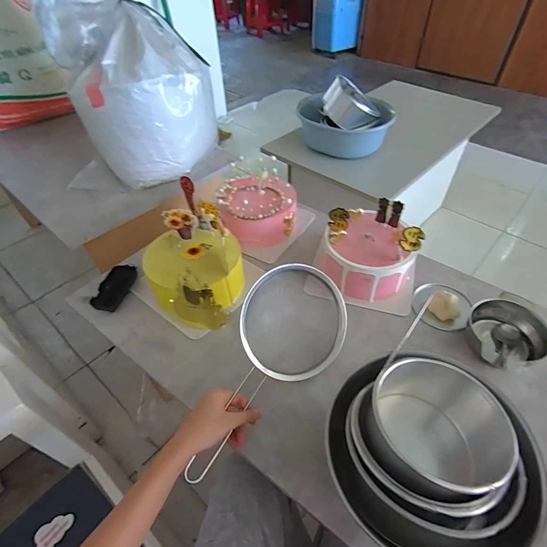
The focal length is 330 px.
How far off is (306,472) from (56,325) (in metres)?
1.115

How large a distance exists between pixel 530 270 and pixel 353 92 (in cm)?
103.6

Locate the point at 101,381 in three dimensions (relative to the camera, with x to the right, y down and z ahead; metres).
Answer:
(-0.567, 0.363, 1.110)

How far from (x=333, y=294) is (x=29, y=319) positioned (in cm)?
122.9

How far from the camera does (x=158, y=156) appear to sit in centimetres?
92.2

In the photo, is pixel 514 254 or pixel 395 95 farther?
pixel 395 95

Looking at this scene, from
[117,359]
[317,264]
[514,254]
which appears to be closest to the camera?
[317,264]

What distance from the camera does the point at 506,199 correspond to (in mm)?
1688

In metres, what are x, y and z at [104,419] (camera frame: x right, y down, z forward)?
(-0.534, 0.469, 1.057)

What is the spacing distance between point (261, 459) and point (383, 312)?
34.2cm

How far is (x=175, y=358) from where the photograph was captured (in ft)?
1.901

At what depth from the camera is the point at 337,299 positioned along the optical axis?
0.543 meters

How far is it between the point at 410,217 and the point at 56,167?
139.7cm

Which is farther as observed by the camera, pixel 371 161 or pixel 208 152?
pixel 371 161

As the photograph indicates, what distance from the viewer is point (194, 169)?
3.302 ft

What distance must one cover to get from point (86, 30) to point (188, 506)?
3.707 ft

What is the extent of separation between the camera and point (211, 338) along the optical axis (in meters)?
0.596

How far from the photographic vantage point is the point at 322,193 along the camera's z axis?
1317 millimetres

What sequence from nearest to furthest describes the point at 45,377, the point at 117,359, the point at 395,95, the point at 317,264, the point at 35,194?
1. the point at 317,264
2. the point at 45,377
3. the point at 35,194
4. the point at 117,359
5. the point at 395,95

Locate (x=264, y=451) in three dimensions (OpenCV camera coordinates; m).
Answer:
(-0.012, 0.255, 0.461)

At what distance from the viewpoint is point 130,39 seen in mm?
852

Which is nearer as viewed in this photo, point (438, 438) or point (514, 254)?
point (438, 438)

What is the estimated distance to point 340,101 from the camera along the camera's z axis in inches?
40.54
